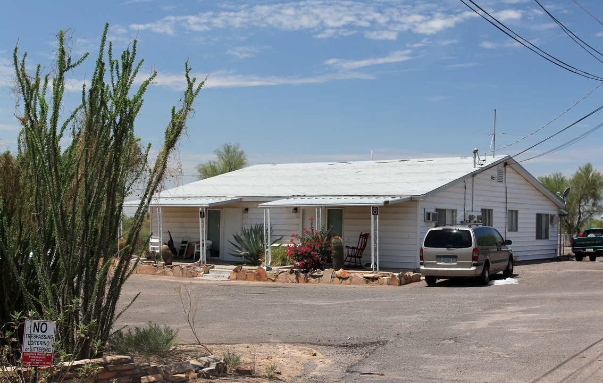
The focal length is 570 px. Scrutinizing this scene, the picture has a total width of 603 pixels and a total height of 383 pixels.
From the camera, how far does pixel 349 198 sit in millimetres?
18922

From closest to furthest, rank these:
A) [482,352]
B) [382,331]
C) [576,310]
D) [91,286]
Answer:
[91,286] < [482,352] < [382,331] < [576,310]

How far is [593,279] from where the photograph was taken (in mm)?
16875

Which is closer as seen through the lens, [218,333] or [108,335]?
[108,335]

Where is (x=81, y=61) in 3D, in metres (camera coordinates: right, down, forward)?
(-2.22, -1.30, 5.71)

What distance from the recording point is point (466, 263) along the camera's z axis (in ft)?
48.6

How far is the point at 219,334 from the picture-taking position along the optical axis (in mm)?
8633

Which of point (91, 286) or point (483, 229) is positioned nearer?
point (91, 286)

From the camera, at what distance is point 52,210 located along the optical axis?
564cm

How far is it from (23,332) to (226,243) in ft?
53.8

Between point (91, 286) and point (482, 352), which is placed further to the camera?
point (482, 352)

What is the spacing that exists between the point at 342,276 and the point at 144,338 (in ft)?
32.7

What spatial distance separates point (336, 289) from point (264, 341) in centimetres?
675

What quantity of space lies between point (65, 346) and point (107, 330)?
1.80 ft

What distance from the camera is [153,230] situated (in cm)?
2389

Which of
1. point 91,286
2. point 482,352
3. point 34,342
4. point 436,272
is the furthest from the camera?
point 436,272

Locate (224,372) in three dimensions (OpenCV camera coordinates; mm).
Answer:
(-844, 1988, 6234)

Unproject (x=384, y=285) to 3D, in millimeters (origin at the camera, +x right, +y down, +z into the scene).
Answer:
(2271, 2576, 15492)

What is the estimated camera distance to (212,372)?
6.06 metres

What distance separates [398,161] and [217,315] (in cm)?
1686

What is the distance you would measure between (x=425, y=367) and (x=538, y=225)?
70.0ft

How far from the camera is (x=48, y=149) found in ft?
18.1

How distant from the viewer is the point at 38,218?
5.72 meters
